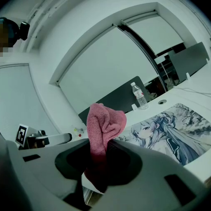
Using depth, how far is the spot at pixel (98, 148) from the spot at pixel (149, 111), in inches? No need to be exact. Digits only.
18

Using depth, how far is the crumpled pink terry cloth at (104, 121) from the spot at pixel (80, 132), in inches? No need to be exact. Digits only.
32

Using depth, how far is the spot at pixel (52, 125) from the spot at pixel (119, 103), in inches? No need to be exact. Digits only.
35

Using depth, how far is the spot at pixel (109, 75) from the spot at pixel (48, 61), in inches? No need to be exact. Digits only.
41

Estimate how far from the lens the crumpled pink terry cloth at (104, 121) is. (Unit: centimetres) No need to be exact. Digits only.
10

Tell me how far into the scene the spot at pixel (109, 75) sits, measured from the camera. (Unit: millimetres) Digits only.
704

